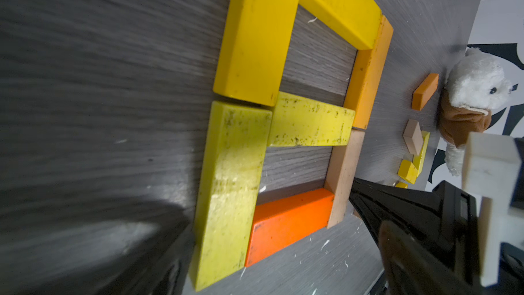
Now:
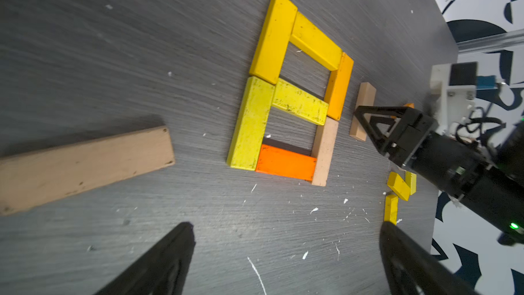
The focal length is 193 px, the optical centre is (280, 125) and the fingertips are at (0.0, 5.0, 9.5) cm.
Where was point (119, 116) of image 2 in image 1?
out of view
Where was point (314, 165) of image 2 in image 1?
[331, 204]
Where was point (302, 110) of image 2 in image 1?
[319, 137]
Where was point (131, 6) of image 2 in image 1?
out of view
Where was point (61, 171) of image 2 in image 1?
out of view
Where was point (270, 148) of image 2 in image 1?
[267, 221]
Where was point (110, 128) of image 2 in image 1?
out of view
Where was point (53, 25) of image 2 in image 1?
out of view
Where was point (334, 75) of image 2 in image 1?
[365, 59]
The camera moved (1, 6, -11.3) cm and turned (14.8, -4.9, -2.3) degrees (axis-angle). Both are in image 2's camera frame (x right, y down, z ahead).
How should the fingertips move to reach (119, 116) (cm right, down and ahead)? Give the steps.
Match in image 1: out of view, so can't triangulate
Depth by eye ≈ 14.9 cm
Right of the camera = (x - centre x) × depth / focal length = (119 - 280) × 14.9 / 193 = -12.4 cm
Down from the camera = (y - centre y) × depth / focal length = (116 - 125) × 14.9 / 193 = -0.7 cm
From the fingertips = (right, down, depth) - fingertips = (-12.4, -0.7, 14.9) - (0.0, 5.0, 9.5) = (-12.4, -5.7, 5.4) cm
Between the fingers? no
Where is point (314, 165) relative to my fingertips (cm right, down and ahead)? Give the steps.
Match in image 1: (331, 204)
Lens distortion: small
With the camera's turn undone = (331, 204) rotated by (-14.8, 4.9, 2.3) degrees = (354, 277)
Shift in y = 277 - 165 = 112 px
Pixels from centre = 277 - 125 = 152 px
Depth = (focal length × move down - pixels from centre × move ahead) / shift = (193 × 6 - 152 × (-11.3)) / 112 = (1158 - (-1717.6)) / 112 = 2875.6 / 112 = 25.7 cm
Right of the camera ≈ 4.5 cm
Down from the camera ≈ 5.0 cm
From the fingertips = (right, down, depth) - fingertips = (4.5, 5.0, 25.7) - (0.0, 5.0, 9.5) = (4.5, 0.0, 16.2) cm
Between the fingers? no
